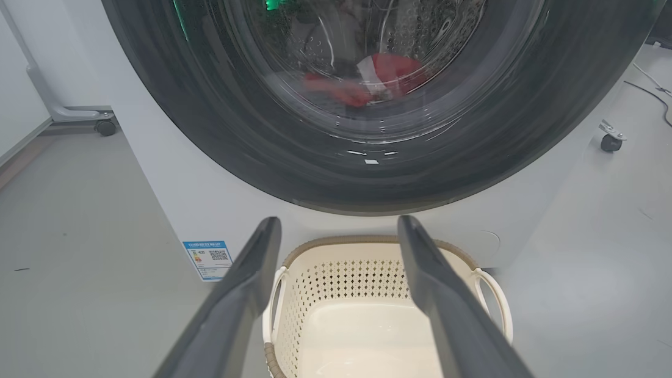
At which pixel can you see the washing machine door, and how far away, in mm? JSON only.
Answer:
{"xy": [248, 142], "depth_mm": 306}

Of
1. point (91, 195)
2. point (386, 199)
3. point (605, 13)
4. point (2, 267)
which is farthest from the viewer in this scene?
point (91, 195)

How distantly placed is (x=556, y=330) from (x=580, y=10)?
18.09 inches

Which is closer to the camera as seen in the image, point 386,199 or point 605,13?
point 605,13

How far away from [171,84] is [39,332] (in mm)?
496

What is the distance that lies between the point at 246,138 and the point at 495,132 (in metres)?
0.255

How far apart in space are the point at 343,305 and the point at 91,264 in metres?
0.481

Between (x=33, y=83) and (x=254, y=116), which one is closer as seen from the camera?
(x=254, y=116)

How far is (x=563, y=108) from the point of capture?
27.6 centimetres

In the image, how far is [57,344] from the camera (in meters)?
0.444

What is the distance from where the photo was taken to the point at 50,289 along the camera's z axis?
1.697 feet

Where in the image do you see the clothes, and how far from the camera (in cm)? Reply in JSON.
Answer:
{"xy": [392, 71], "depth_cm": 37.0}

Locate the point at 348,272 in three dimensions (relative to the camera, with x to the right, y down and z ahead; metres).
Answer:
(0.020, 0.128, 0.463)

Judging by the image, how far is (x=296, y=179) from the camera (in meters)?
0.330

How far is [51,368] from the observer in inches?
16.45

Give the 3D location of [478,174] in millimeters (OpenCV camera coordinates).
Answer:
(155, -14, 325)

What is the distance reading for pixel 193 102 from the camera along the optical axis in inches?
10.91

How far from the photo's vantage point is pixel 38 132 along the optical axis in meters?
0.794

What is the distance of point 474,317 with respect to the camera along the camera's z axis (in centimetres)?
6.5
